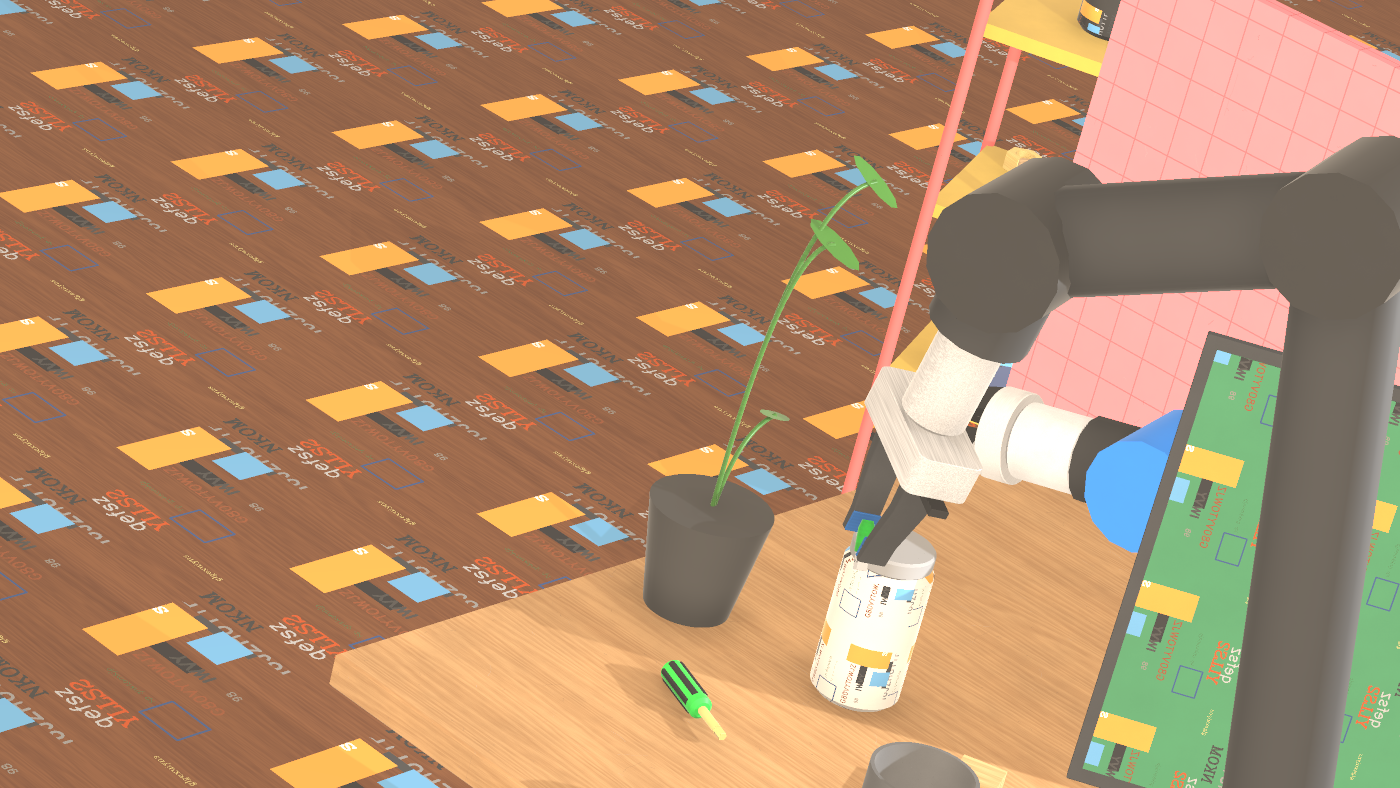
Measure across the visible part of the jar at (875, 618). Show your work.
Actual span ≈ 7.3 cm
Edges: (829, 605), (918, 631)
Span in the image = √((918 - 829)² + (631 - 605)²) = 93 px
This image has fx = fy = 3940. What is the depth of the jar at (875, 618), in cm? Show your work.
Distance = focal length · actual span / span in the image = 3940 · 7.3 / 93 = 309.3 cm
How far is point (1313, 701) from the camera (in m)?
2.499
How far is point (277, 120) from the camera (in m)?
5.840
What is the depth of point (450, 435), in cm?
505.0
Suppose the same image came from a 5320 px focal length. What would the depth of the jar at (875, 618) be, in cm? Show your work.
Distance = focal length · actual span / span in the image = 5320 · 7.3 / 93 = 417.6 cm
